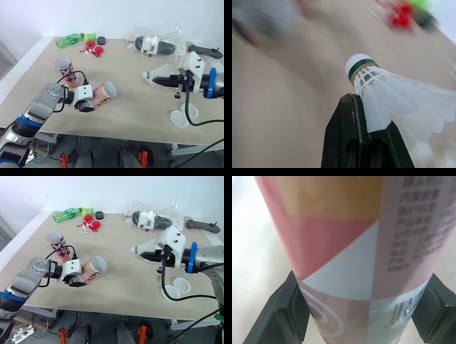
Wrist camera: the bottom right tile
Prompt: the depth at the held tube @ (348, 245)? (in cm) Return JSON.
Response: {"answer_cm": 4.8}

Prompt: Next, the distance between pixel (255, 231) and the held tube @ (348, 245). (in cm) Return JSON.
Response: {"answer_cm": 12.3}

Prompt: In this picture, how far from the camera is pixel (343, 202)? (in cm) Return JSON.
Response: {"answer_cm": 4.1}

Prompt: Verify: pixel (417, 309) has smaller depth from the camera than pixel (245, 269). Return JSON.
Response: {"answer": true}

